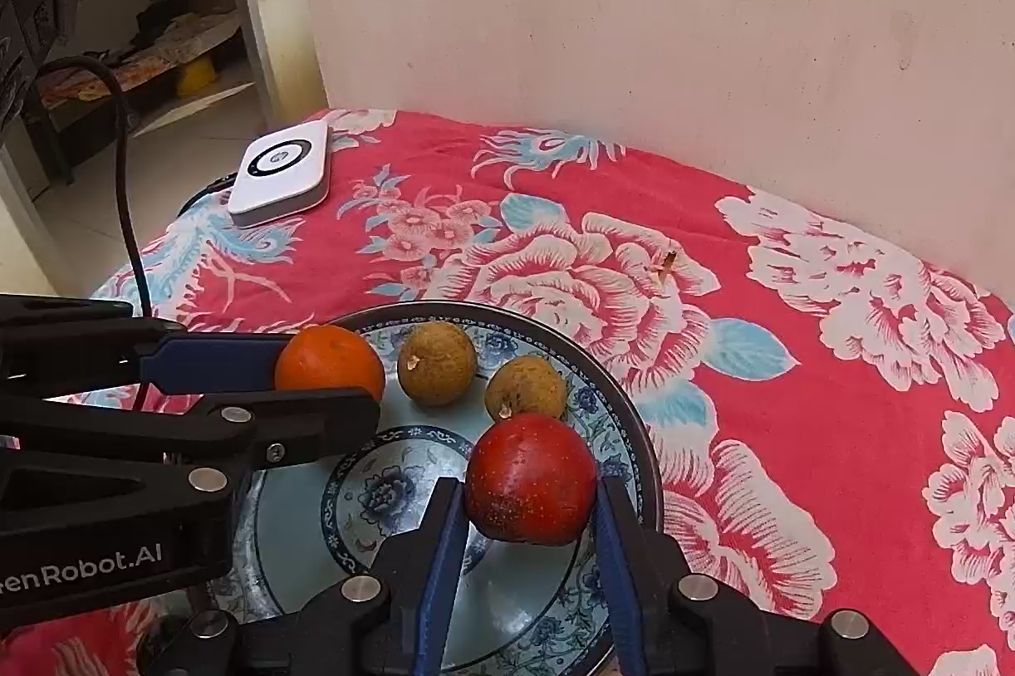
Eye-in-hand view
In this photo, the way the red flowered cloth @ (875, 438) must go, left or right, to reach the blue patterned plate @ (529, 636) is left.
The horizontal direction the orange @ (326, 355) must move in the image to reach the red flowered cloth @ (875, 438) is right.
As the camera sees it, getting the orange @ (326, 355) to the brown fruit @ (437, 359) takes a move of 3.1cm right, 0.1cm down and 1.4cm forward.
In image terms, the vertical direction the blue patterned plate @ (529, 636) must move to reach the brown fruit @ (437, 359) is up.
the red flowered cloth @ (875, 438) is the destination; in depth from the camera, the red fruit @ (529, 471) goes farther
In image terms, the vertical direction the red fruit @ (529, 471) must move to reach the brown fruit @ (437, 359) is up.
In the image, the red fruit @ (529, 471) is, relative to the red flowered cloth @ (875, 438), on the left.
